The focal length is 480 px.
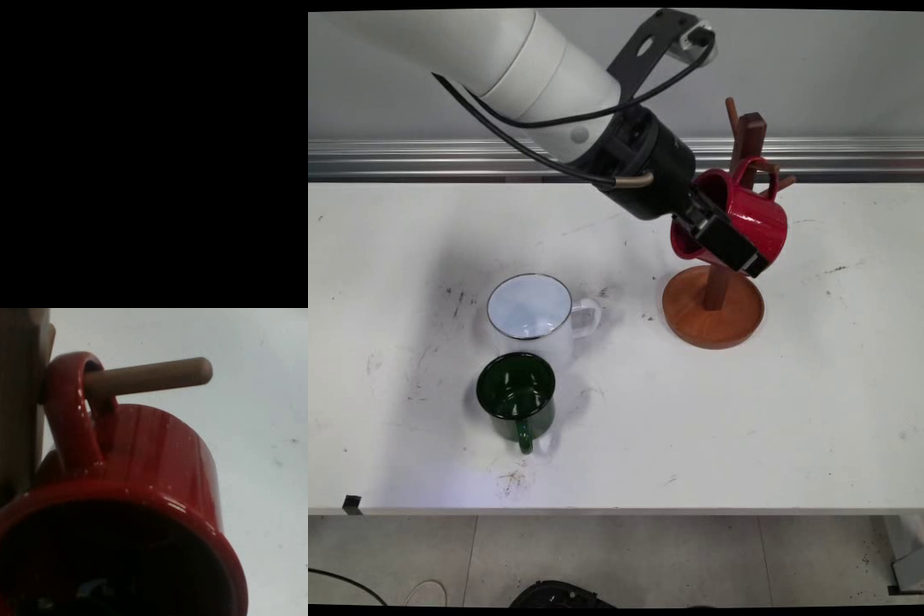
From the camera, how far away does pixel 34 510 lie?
0.154 meters

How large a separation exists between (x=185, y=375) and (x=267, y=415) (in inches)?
16.61

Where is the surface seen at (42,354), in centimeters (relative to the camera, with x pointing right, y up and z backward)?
(-3.5, 3.4, -15.3)

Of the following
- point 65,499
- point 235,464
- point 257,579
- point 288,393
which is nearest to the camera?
point 65,499

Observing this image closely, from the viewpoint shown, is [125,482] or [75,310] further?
[75,310]

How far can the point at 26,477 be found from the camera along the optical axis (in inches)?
8.21

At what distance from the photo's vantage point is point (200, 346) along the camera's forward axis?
0.583 meters

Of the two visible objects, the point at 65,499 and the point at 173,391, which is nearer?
the point at 65,499

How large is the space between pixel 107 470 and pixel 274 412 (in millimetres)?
437

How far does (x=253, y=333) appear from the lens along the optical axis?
61.5cm

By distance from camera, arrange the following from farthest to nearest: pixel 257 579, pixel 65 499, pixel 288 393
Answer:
pixel 288 393
pixel 257 579
pixel 65 499

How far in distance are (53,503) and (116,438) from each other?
0.129 ft

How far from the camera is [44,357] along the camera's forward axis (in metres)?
0.156

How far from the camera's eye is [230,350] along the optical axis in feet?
1.941

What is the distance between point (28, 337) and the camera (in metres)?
0.136

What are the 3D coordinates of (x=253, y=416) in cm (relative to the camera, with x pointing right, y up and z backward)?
(11.4, 5.3, -55.1)

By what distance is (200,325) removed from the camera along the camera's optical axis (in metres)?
0.599

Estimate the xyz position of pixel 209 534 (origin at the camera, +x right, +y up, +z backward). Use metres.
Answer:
(0.018, -0.024, -0.155)

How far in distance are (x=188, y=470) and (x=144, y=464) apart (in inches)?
0.78

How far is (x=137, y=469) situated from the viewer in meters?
0.161

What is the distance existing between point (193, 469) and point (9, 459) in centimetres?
7.4

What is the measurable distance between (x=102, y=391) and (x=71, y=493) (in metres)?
0.037

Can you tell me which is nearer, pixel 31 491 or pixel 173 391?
pixel 31 491
